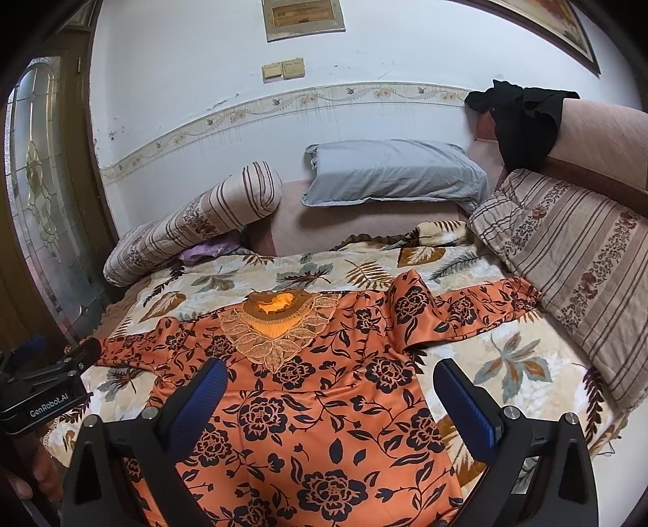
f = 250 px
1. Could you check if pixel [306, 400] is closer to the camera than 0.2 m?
Nope
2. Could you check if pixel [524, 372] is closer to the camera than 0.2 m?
Nope
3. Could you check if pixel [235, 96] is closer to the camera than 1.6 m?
Yep
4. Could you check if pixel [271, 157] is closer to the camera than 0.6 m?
Nope
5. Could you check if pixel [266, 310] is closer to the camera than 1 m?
Yep
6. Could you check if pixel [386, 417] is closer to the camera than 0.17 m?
Nope
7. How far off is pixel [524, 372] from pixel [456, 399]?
Approx. 0.362 m
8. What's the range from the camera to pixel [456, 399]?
Approx. 0.088 m
